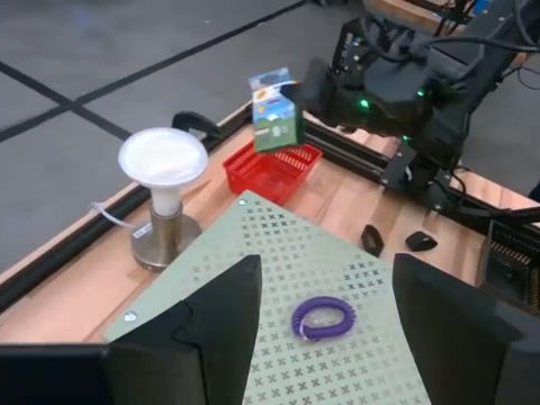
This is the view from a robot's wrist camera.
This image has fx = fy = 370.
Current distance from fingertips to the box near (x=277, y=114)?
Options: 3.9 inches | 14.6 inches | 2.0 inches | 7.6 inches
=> 14.6 inches
